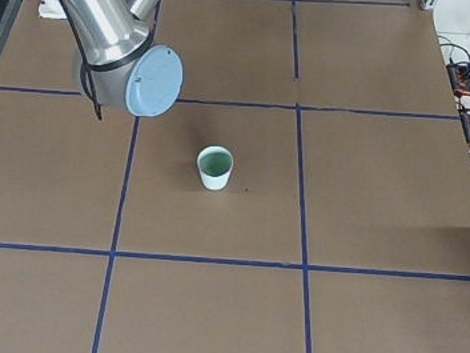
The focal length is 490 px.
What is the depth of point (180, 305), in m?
0.96
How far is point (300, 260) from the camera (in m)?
1.01
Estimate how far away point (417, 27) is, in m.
1.40
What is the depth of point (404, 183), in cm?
111.6
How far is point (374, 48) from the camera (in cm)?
135.2
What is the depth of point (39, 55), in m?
1.34
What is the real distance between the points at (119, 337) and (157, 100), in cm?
47.1
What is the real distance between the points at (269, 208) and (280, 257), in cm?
11.1
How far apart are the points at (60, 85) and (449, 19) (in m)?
1.21
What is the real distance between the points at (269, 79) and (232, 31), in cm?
19.6
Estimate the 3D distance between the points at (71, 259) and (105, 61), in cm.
47.4
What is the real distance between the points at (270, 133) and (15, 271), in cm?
63.8
